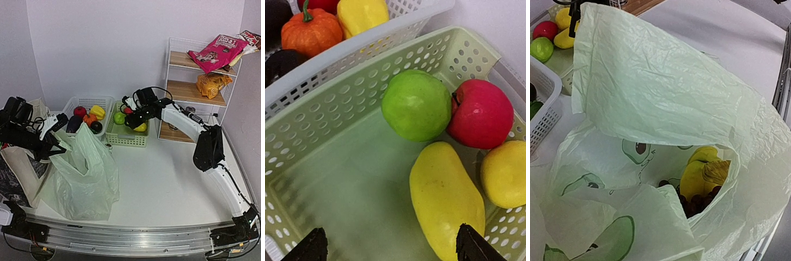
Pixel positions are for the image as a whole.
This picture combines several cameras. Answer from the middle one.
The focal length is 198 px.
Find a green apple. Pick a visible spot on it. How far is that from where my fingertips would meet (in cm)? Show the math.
Where the fingertips would meet: at (391, 239), depth ≈ 9.3 cm
Green apple: at (416, 105), depth ≈ 17.5 cm
Forward = object depth - fingertip depth = 17.5 - 9.3 = 8.2 cm
Right of the fingertips ≈ 2.2 cm
Down from the fingertips ≈ -8.2 cm
Total distance = sqrt(forward^2 + right^2 + down^2) = sqrt(8.2^2 + 2.2^2 + (-8.2)^2) = 11.8 cm
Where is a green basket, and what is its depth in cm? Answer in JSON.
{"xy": [281, 189], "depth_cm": 18.6}
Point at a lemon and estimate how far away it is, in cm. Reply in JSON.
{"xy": [513, 173], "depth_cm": 16.4}
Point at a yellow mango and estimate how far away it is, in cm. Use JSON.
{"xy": [446, 199], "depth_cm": 15.7}
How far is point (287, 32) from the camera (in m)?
0.20
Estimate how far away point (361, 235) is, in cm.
18.1
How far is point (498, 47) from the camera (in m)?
0.22
